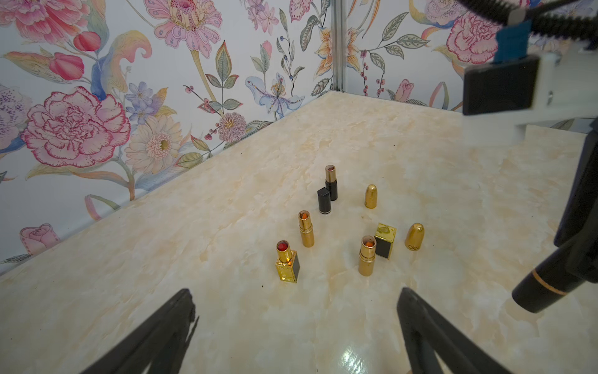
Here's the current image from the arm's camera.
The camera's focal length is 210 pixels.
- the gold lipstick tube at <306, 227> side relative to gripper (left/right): right
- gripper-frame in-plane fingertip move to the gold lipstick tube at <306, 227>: right: 1.4 cm and down: 10.0 cm
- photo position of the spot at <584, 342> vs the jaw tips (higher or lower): lower
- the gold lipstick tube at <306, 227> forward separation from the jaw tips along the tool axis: 17.4 cm
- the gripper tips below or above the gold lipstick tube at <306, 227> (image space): below
